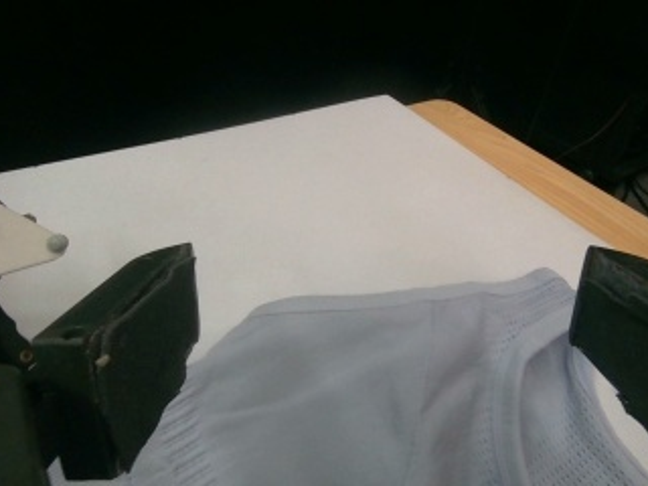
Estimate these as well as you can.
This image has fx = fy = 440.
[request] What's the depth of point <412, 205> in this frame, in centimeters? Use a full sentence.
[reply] From the lens, point <412, 205> is about 36.7 cm away.
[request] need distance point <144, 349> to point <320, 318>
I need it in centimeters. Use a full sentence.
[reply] The vector from point <144, 349> to point <320, 318> has a length of 15.3 cm.
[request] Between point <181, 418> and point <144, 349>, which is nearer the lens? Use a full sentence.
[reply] In this photo, of point <144, 349> and point <181, 418>, the one closer to the camera is point <144, 349>.
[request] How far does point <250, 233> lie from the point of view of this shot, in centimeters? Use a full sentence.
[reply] The distance between the lens and point <250, 233> is 33.5 cm.
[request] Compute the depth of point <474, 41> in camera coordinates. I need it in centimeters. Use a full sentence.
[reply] The range from the camera to point <474, 41> is 137.8 cm.
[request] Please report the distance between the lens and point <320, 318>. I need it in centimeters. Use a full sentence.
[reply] The scene depth at point <320, 318> is 22.1 cm.
